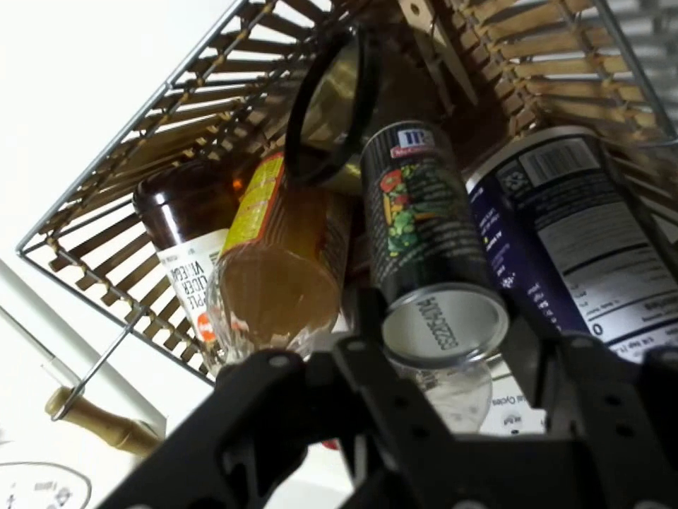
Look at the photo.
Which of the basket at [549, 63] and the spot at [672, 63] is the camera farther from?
spot at [672, 63]
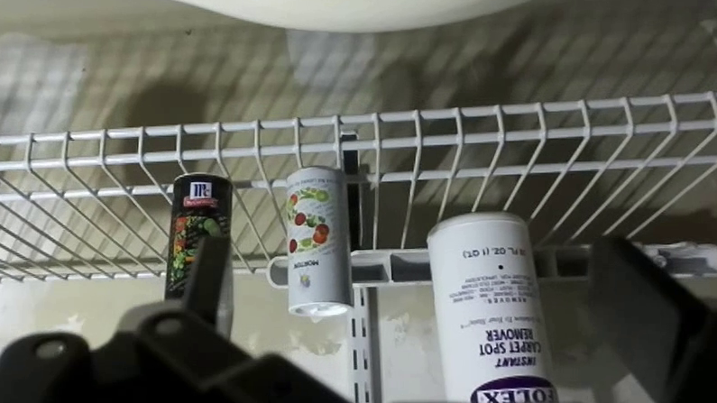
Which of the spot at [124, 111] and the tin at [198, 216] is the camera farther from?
spot at [124, 111]
